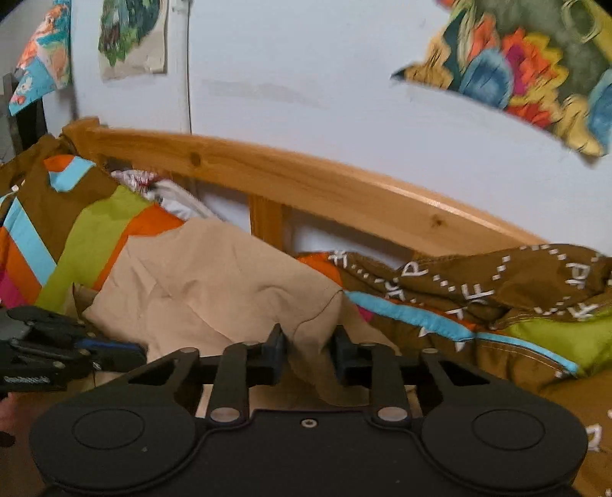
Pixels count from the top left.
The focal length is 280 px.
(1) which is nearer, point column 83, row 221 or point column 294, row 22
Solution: point column 294, row 22
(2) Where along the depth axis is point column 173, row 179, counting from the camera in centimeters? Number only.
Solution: 35.3
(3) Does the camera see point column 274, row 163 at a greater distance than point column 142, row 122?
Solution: No.
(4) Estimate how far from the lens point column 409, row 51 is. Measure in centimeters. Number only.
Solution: 19.9
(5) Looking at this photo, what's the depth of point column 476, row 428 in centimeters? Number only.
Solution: 4.6
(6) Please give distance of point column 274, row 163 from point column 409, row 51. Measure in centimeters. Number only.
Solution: 17.3
